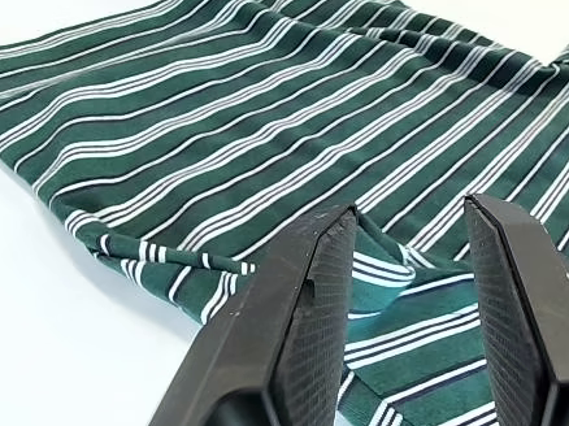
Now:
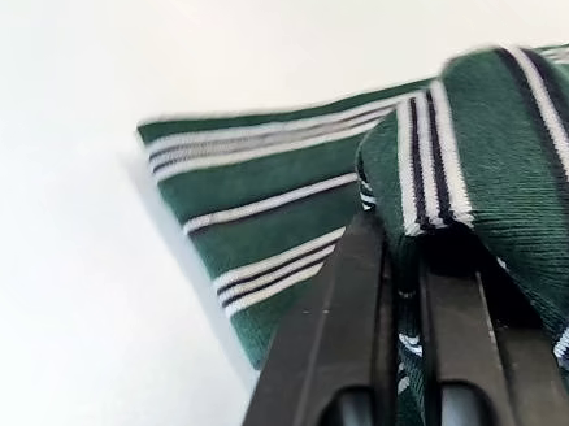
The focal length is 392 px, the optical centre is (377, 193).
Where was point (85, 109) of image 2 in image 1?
out of view
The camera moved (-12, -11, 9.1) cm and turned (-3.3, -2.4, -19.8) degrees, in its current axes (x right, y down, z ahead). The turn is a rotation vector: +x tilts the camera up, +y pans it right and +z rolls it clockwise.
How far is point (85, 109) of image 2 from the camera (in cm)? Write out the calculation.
In image 1: out of view, so can't triangulate
Depth by eye: about 13.4 cm
